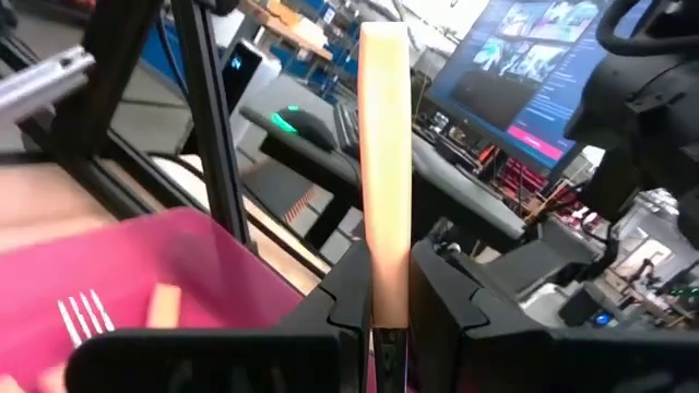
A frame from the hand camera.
What distance is there between the orange handle located at [383, 164] and the point at [336, 200]? Roughly is fine. -> approx. 55 cm
Say the depth of the orange handle located at [383, 164]. Roughly is fine. -> approx. 10 cm
In terms of depth, which comes first from the camera: the point at [36, 312] or the point at [559, 242]? -> the point at [36, 312]
Depth of the point at [336, 200] from the viewer? Roughly is fine. -> approx. 65 cm
Based on this photo, what's the distance between the point at [36, 312] and the point at [473, 49]? Roughly is fine. -> approx. 103 cm
